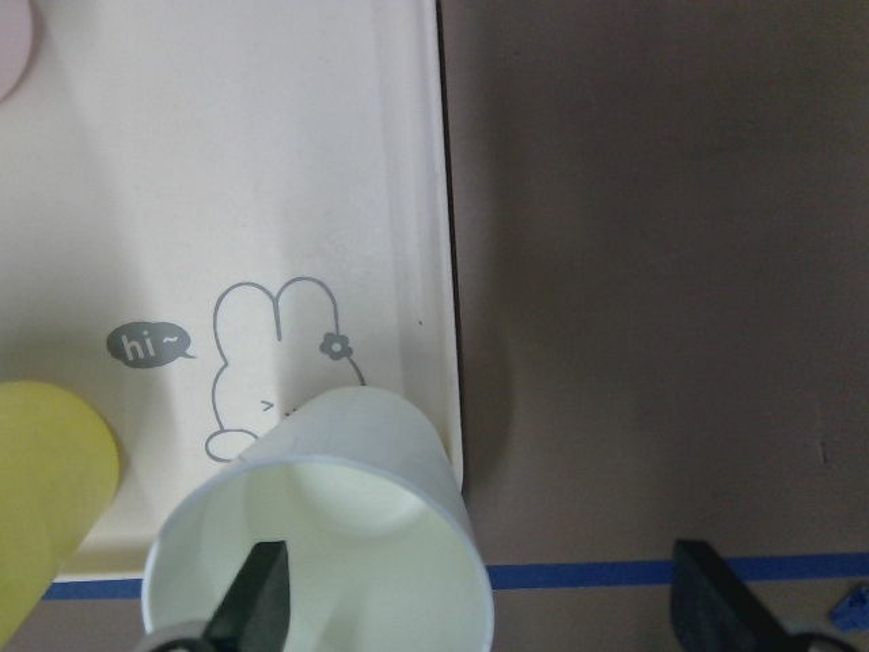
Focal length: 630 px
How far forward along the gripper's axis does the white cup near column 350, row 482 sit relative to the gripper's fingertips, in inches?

Approx. 2.5 inches

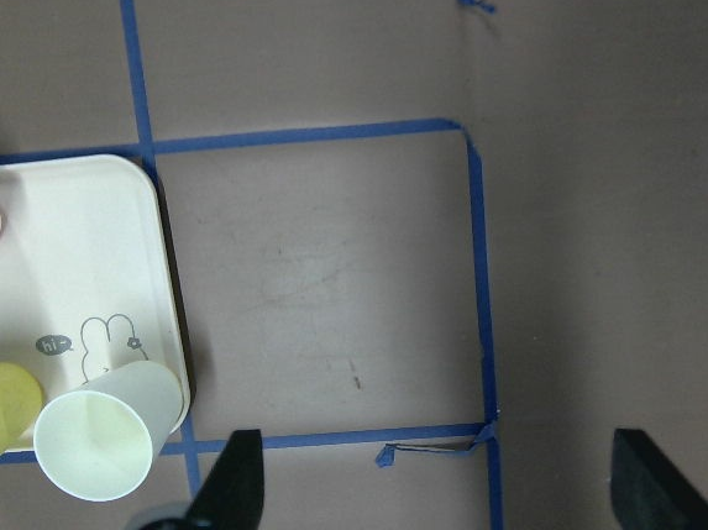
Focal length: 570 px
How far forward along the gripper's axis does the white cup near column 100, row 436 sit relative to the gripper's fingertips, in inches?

Approx. 9.8 inches

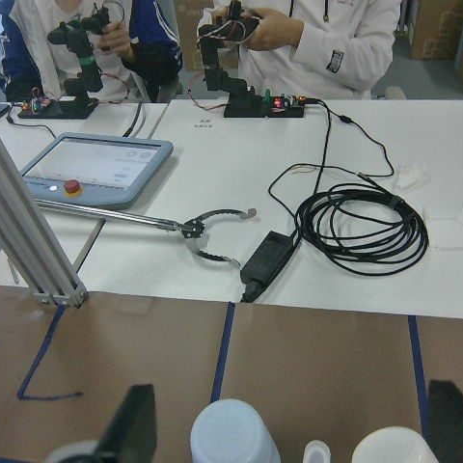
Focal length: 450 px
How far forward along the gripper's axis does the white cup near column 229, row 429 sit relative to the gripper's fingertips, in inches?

Approx. 6.6 inches

